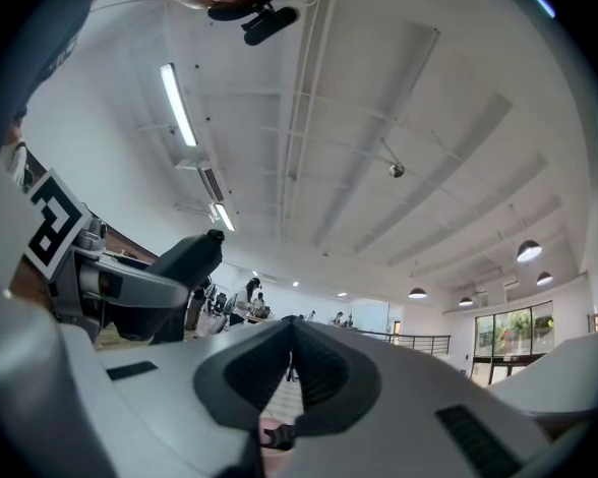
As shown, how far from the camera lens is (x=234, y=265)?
5.114m

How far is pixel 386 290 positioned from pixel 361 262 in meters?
1.525

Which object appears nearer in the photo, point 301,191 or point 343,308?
point 301,191

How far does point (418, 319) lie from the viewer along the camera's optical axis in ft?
16.198

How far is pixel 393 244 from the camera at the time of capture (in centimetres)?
452.1

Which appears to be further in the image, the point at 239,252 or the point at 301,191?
the point at 239,252

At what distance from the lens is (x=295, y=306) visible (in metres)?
5.579

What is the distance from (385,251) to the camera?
497.6 centimetres

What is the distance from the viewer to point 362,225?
425.4 centimetres

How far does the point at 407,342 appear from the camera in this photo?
188.22 inches

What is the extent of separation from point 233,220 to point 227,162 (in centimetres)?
200.0

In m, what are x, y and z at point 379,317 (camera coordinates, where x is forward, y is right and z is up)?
(5.643, 3.485, -3.366)

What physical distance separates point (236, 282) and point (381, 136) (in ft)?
20.287

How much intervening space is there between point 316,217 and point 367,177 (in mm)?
1872

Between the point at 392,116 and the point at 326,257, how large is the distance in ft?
14.876

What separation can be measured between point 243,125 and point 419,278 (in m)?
7.737

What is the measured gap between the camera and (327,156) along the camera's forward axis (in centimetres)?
254.6

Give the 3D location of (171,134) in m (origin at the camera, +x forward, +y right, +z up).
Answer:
(2.073, -2.460, 2.048)

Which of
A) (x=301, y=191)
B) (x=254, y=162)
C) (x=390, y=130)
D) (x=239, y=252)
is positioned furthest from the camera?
(x=239, y=252)

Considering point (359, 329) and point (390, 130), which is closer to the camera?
point (390, 130)

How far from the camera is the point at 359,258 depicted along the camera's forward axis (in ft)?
18.203

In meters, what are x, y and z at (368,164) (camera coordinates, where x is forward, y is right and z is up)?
(2.363, 1.209, 1.299)

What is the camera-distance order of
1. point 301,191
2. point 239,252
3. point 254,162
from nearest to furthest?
point 254,162 < point 301,191 < point 239,252
